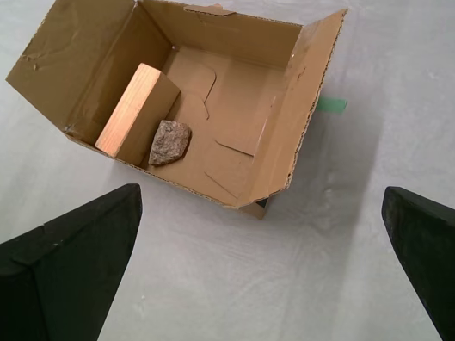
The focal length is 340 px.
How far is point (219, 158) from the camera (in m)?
0.436
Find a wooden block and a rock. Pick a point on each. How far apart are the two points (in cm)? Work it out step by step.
Wooden block: pixel (146, 102), depth ≈ 42.6 cm
Rock: pixel (171, 139), depth ≈ 44.0 cm
Difference in the image plane ≈ 5.5 cm
Depth difference = 44.0 - 42.6 = 1.4 cm
Total distance = √(difference in the image plane² + depth difference²) = √(5.5² + 1.4²) = 5.7 cm
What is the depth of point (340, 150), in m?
0.400
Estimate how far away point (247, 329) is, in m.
0.361
